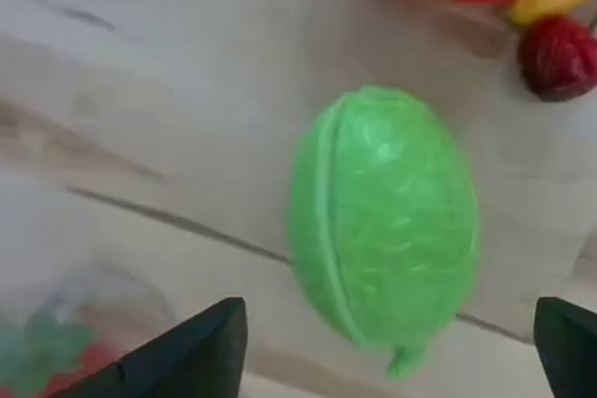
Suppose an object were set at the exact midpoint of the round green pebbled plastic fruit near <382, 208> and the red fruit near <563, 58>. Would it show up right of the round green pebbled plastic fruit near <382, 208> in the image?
yes
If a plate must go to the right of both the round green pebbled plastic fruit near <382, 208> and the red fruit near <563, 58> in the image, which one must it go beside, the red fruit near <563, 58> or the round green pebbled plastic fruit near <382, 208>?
the red fruit
